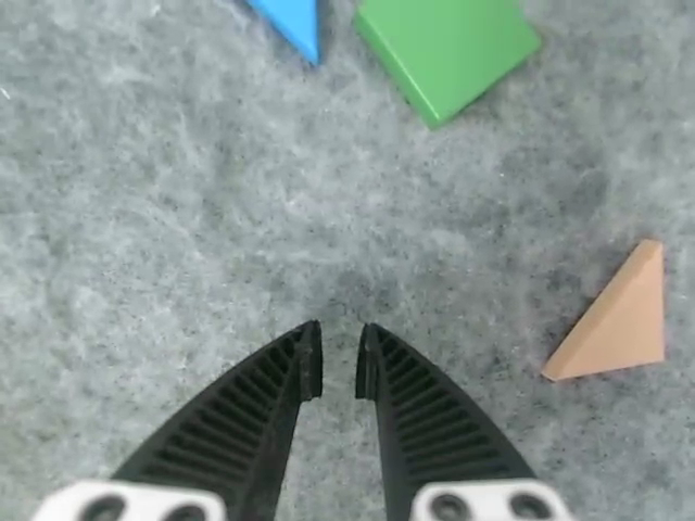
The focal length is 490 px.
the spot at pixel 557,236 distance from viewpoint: 14.1 cm
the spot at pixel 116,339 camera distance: 13.0 cm
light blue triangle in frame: Yes
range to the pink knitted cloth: Not visible
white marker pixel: Can't see any white marker
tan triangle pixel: 614,319
